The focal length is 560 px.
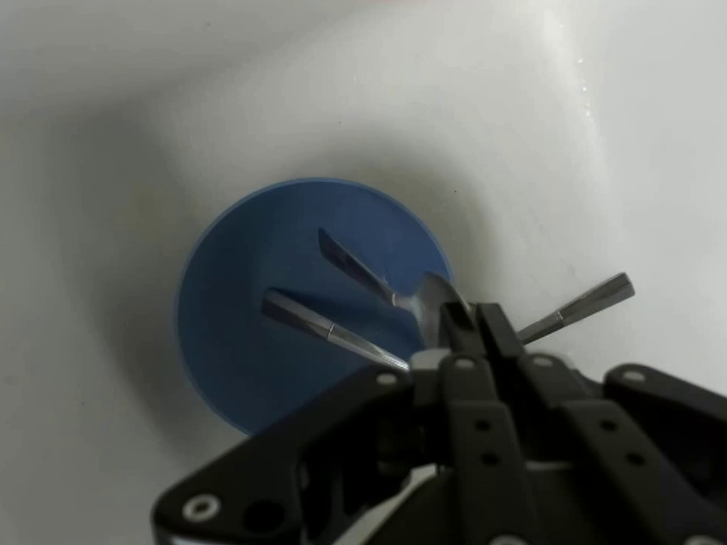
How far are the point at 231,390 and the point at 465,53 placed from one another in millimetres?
268

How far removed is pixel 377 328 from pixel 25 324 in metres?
0.22

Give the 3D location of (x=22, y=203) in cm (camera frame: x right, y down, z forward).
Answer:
(-18.7, -3.8, 30.9)

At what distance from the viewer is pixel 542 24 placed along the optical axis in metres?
0.36

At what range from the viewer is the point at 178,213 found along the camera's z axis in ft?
1.22

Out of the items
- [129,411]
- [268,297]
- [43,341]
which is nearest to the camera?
[43,341]

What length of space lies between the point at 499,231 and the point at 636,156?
105 mm

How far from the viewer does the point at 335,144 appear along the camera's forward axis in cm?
37.6

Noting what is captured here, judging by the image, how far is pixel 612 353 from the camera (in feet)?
1.38

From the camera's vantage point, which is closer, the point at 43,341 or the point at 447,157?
the point at 43,341

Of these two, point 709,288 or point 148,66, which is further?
point 709,288

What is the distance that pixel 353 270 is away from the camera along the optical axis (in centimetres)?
39.3

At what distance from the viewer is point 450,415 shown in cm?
10.0

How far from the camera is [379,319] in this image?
15.84 inches

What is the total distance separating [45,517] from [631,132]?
0.41 meters

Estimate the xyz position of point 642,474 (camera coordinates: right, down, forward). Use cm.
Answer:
(4.2, 3.1, 8.3)

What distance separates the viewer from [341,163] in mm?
379
